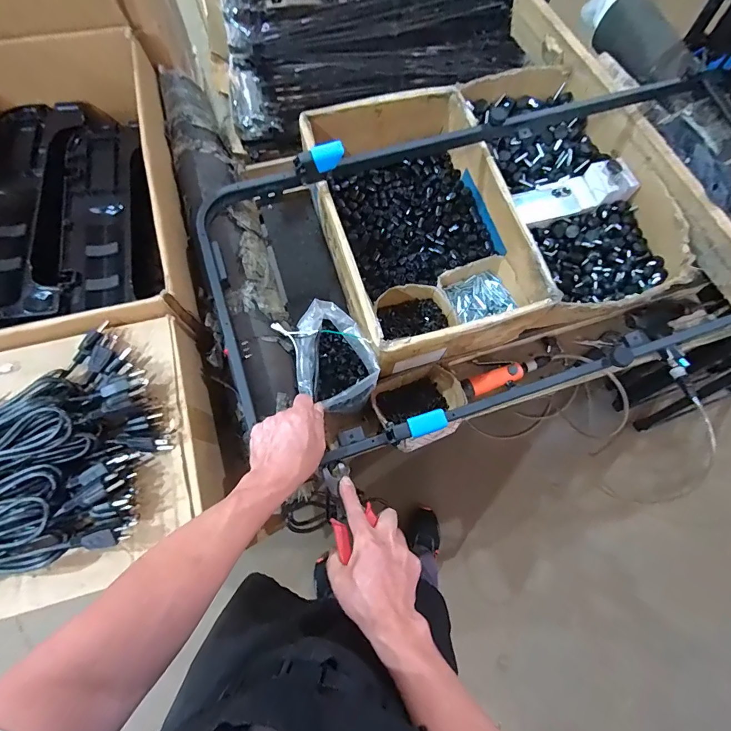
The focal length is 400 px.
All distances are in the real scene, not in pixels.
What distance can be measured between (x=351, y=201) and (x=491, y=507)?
1.110m

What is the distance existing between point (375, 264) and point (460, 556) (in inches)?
41.31

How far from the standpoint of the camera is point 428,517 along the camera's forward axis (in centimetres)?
138.0

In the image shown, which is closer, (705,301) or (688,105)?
(688,105)

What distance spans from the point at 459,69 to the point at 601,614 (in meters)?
2.036

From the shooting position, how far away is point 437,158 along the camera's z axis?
0.917 m

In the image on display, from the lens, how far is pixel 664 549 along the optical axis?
4.296 feet

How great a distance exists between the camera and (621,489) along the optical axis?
148.7cm

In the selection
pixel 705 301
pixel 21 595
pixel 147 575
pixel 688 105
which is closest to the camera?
pixel 147 575

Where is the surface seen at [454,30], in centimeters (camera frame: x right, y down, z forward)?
(30.7, -115.5, 136.8)

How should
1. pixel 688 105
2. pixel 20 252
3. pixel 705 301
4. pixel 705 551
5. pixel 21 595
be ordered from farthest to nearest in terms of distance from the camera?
pixel 705 551, pixel 705 301, pixel 688 105, pixel 20 252, pixel 21 595

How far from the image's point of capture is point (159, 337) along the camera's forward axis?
0.581 metres

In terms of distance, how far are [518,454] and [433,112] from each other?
113.2cm

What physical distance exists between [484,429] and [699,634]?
2.649 feet

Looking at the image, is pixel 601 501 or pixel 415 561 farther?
pixel 601 501

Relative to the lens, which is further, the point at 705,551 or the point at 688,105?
the point at 705,551

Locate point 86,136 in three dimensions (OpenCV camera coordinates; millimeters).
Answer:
(-562, -461, 801)

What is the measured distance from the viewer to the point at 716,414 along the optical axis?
1.529m

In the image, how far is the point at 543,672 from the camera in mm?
1361

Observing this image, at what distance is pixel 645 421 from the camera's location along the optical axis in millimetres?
1473

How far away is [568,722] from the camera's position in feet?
4.131

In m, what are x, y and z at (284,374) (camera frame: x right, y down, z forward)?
(-0.133, 0.015, 0.653)

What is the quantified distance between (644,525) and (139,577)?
1605 millimetres
